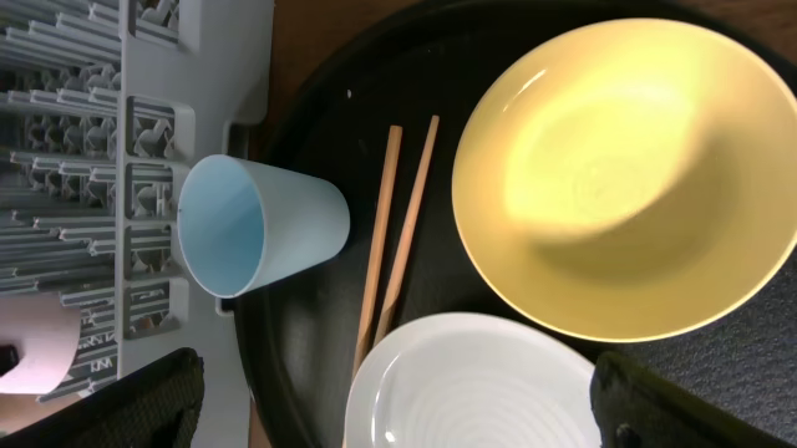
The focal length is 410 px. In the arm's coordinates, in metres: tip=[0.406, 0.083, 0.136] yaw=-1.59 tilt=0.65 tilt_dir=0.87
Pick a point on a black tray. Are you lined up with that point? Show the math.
Black tray: pixel (416, 70)
Spot straight below the gripper: (507, 297)
Offset right in the image ~ -0.068 m
Offset up in the image ~ 0.122 m
Image right, in the arm's axes = (cos(yaw), sin(yaw)) = (cos(-1.59), sin(-1.59)) = (-0.019, -1.000)
Image up, in the arm's axes = (-sin(yaw), cos(yaw)) = (1.000, -0.019)
Move = offset right * image right + offset up * image up = -0.068 * (-0.019, -1.000) + 0.122 * (1.000, -0.019) = (0.123, 0.066) m
Goal = tip + move = (0.406, 0.083) + (0.123, 0.066) = (0.529, 0.149) m
Distance to move = sqrt(0.123**2 + 0.066**2) = 0.140 m
Lined up (within 0.02 m)? 0.140 >= 0.02, so no
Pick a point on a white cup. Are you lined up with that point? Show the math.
White cup: pixel (237, 250)
Spot straight below the gripper: (507, 297)
Offset right in the image ~ -0.169 m
Offset up in the image ~ 0.011 m
Image right, in the arm's axes = (cos(yaw), sin(yaw)) = (cos(-1.59), sin(-1.59)) = (-0.019, -1.000)
Image up, in the arm's axes = (-sin(yaw), cos(yaw)) = (1.000, -0.019)
Move = offset right * image right + offset up * image up = -0.169 * (-0.019, -1.000) + 0.011 * (1.000, -0.019) = (0.014, 0.169) m
Goal = tip + move = (0.406, 0.083) + (0.014, 0.169) = (0.420, 0.252) m
Distance to move = sqrt(0.014**2 + 0.169**2) = 0.170 m
Lined up (within 0.02 m)? 0.170 >= 0.02, so no
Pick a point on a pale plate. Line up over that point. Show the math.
Pale plate: pixel (468, 383)
Spot straight below the gripper: (507, 297)
Offset right in the image ~ -0.034 m
Offset up in the image ~ -0.064 m
Image right, in the arm's axes = (cos(yaw), sin(yaw)) = (cos(-1.59), sin(-1.59)) = (-0.019, -1.000)
Image up, in the arm's axes = (-sin(yaw), cos(yaw)) = (1.000, -0.019)
Move = offset right * image right + offset up * image up = -0.034 * (-0.019, -1.000) + (-0.064) * (1.000, -0.019) = (-0.063, 0.035) m
Goal = tip + move = (0.406, 0.083) + (-0.063, 0.035) = (0.343, 0.118) m
Distance to move = sqrt((-0.063)**2 + 0.035**2) = 0.072 m
Lined up before moving (within 0.02 m)? 0.072 >= 0.02, so no
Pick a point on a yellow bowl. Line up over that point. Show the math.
Yellow bowl: pixel (627, 162)
Spot straight below the gripper: (507, 297)
Offset right in the image ~ 0.044 m
Offset up in the image ~ 0.060 m
Image right, in the arm's axes = (cos(yaw), sin(yaw)) = (cos(-1.59), sin(-1.59)) = (-0.019, -1.000)
Image up, in the arm's axes = (-sin(yaw), cos(yaw)) = (1.000, -0.019)
Move = offset right * image right + offset up * image up = 0.044 * (-0.019, -1.000) + 0.060 * (1.000, -0.019) = (0.059, -0.045) m
Goal = tip + move = (0.406, 0.083) + (0.059, -0.045) = (0.465, 0.038) m
Distance to move = sqrt(0.059**2 + (-0.045)**2) = 0.074 m
Lined up before moving (within 0.02 m)? 0.074 >= 0.02, so no
